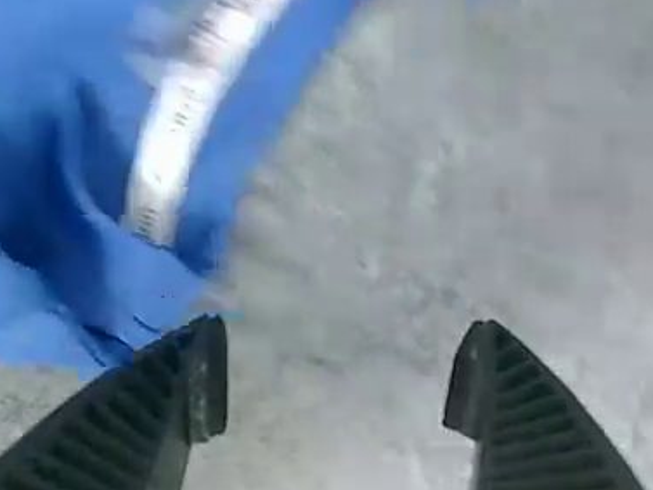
**Question:** Tell me the distance from the viewpoint to the spot at pixel (x=9, y=73). Report lengths in meters. Roughly is fine. Reply in plain English.
**Answer:** That's 0.17m.

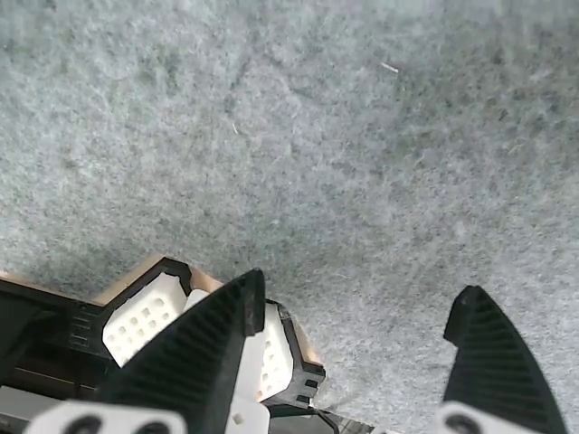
**Question:** Tell me the distance from the viewpoint to the spot at pixel (x=256, y=174). Report lengths in meters. Roughly is fine. Reply in plain English.
**Answer:** That's 0.18m.

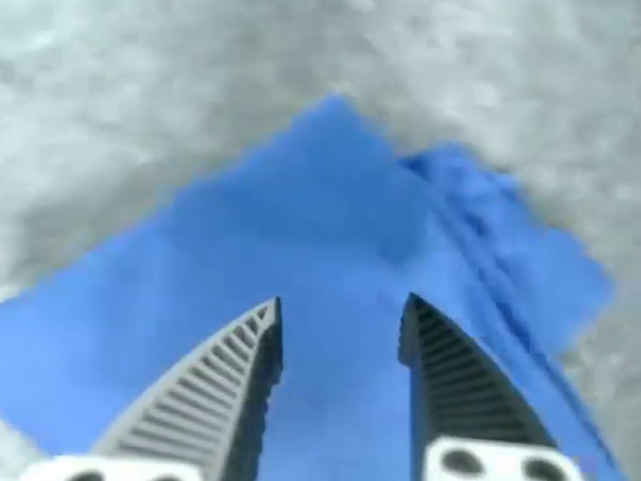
**Question:** Tell me the distance from the viewpoint to the spot at pixel (x=449, y=124). Report lengths in meters. Roughly is fine. Reply in plain English.
**Answer:** That's 0.18m.

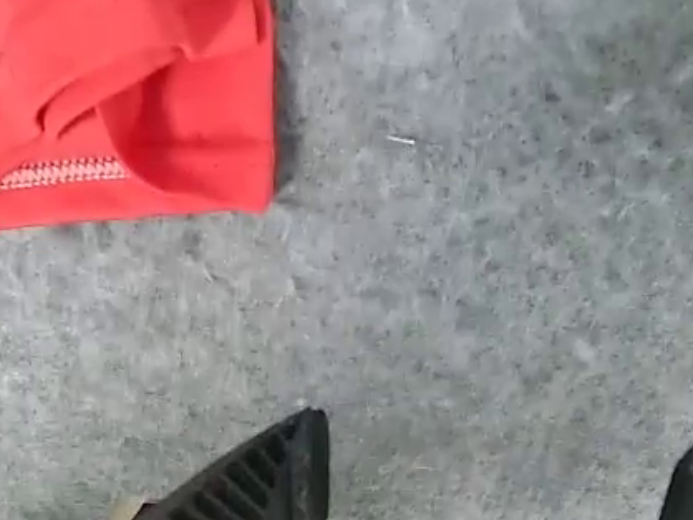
**Question:** Tell me the distance from the viewpoint to the spot at pixel (x=372, y=144). Report lengths in meters. Roughly is fine. Reply in plain English.
**Answer:** That's 0.20m.

